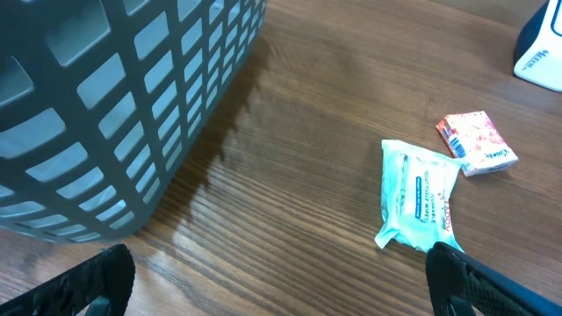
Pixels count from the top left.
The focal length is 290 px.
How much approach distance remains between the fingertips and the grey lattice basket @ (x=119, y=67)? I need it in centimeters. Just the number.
6.0
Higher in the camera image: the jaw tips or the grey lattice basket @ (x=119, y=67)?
The grey lattice basket @ (x=119, y=67)
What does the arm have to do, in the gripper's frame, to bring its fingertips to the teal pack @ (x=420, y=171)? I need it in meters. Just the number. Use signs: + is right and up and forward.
(+0.136, -0.062, +0.174)
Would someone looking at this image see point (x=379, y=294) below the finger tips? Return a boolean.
True
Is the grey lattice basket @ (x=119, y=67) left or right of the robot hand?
left
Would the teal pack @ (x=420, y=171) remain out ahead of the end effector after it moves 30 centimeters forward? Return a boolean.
False
